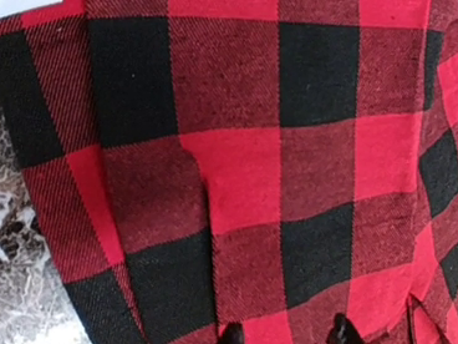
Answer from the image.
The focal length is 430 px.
The separation between the fingertips and the cloth at x=291, y=69 measures 9 cm.
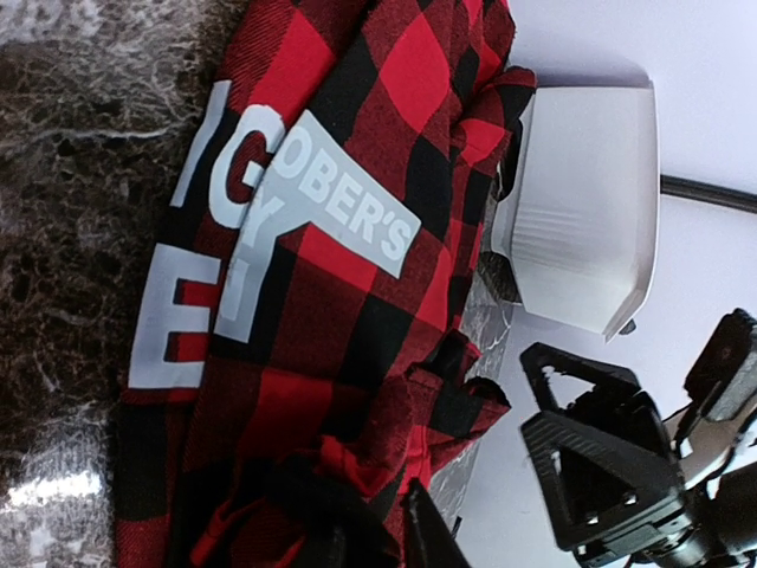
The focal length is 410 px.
The separation between the fingertips and the flannel at x=400, y=99 measures 14 cm.
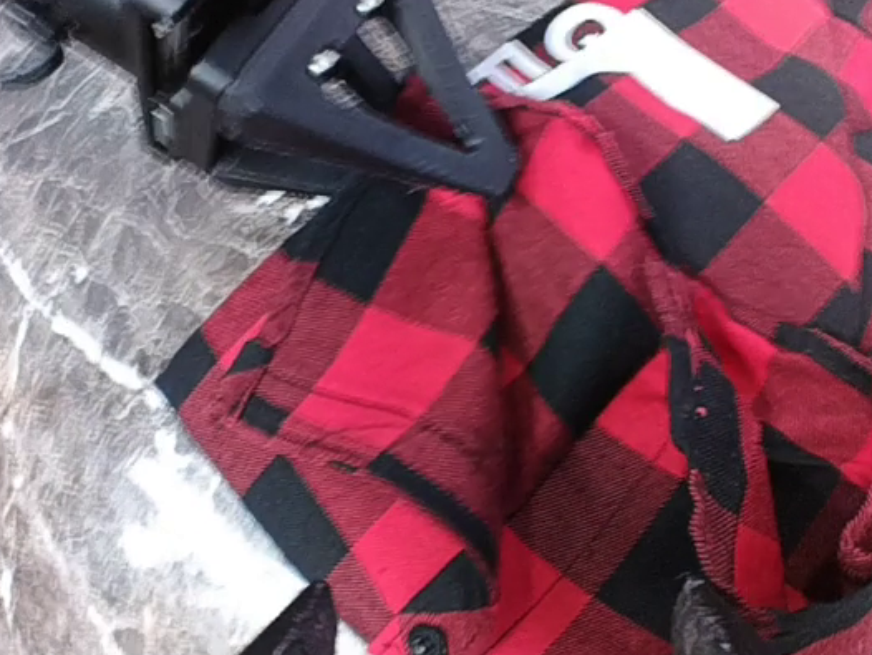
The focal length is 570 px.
The separation between the fingertips and the flannel measures 9 cm.
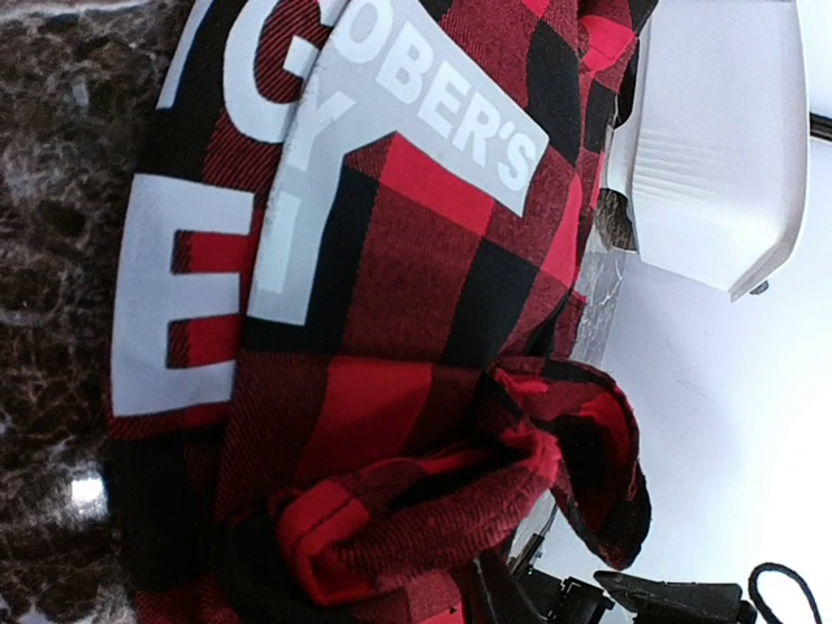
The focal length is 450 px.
The separation between the fingertips and the flannel measures 4 cm.
